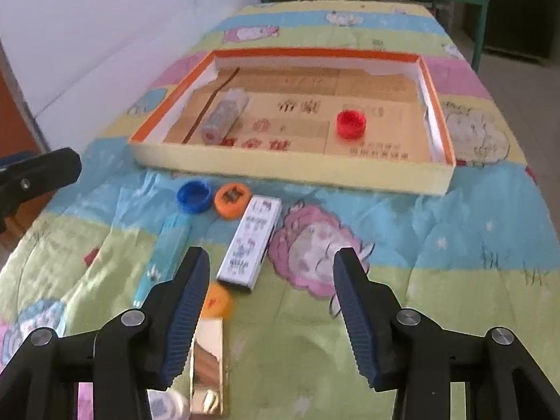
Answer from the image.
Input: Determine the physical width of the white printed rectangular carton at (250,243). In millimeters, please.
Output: 25 millimeters
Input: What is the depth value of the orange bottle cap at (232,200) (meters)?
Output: 0.257 meters
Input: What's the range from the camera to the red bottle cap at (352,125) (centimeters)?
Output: 32.3 centimeters
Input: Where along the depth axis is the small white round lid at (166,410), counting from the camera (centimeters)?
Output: 13.8 centimeters
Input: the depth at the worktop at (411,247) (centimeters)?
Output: 21.5 centimeters
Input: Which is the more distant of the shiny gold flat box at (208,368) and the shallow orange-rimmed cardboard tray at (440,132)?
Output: The shallow orange-rimmed cardboard tray
